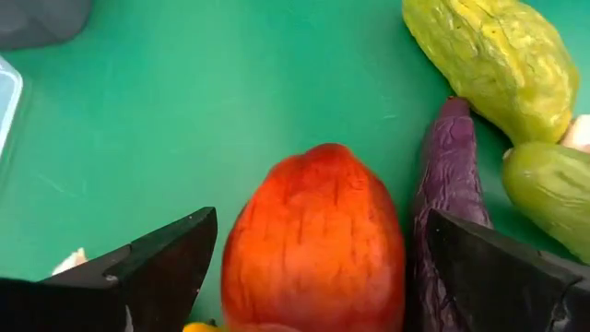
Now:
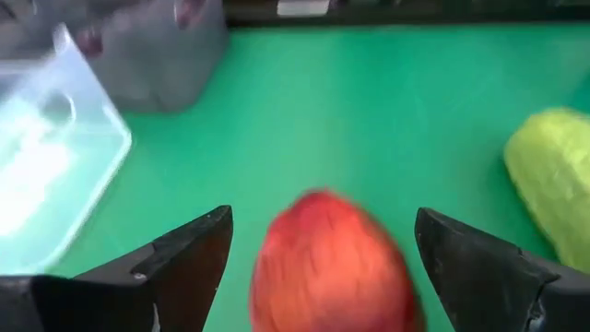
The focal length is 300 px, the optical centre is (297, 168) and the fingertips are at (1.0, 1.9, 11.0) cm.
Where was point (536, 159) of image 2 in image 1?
[424, 4]
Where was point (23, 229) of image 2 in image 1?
out of view
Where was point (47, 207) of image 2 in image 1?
out of view
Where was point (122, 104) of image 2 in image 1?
out of view
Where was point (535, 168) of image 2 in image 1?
[426, 9]
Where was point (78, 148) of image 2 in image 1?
out of view
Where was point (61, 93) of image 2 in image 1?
out of view
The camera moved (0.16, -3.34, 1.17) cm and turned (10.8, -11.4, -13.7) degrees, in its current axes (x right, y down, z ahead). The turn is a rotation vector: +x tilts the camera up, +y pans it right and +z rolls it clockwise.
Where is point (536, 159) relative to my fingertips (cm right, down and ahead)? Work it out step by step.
Match in image 1: (424, 4)
Lens distortion: small
Corrected for the turn = (424, 4) rotated by (-10.8, 11.4, 13.7) degrees = (520, 98)
Disparity in y = 98 - 159 = -61 px
Pixels from centre = 98 - 168 = -70 px
Depth = (focal length · move down - pixels from centre · move ahead) / disparity = (300 · (-3.34) - (-70) · 1.17) / (-61) = (-1002 - (-81.9)) / (-61) = -920.1 / (-61) = 15.1 cm
Right of the camera ≈ 12.3 cm
Down from the camera ≈ -0.5 cm
From the fingertips = (right, down, depth) - fingertips = (12.3, -0.5, 15.1) - (1.0, 1.9, 11.0) = (11.3, -2.4, 4.1) cm
Between the fingers? no
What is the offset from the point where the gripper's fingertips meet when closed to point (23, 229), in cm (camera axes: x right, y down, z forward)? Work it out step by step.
Match in image 1: out of view, so can't triangulate
Depth ≈ 15.6 cm
Right of the camera ≈ -14.5 cm
Down from the camera ≈ 3.2 cm
From the fingertips = (right, down, depth) - fingertips = (-14.5, 3.2, 15.6) - (1.0, 1.9, 11.0) = (-15.5, 1.3, 4.6) cm
Between the fingers? no
